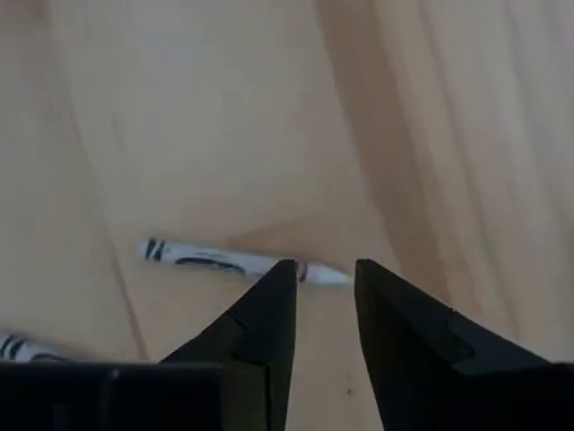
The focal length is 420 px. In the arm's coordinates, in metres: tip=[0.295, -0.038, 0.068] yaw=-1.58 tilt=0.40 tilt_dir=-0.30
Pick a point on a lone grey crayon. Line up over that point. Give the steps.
Lone grey crayon: pixel (239, 263)
Spot straight below the gripper: (291, 247)
Gap right in the picture ≈ -0.022 m
Gap up in the picture ≈ -0.006 m
Picture right, in the arm's axes = (cos(yaw), sin(yaw)) = (cos(-1.58), sin(-1.58)) = (-0.009, -1.000)
Picture up, in the arm's axes = (-sin(yaw), cos(yaw)) = (1.000, -0.009)
Move = gap right × picture right + gap up × picture up = -0.022 × (-0.009, -1.000) + (-0.006) × (1.000, -0.009) = (-0.006, 0.022) m
New position = tip + move = (0.295, -0.038) + (-0.006, 0.022) = (0.289, -0.016) m
Length of the move = √((-0.006)² + 0.022²) = 0.023 m
Lined up already (within 0.02 m)? 0.023 ≥ 0.02, so no
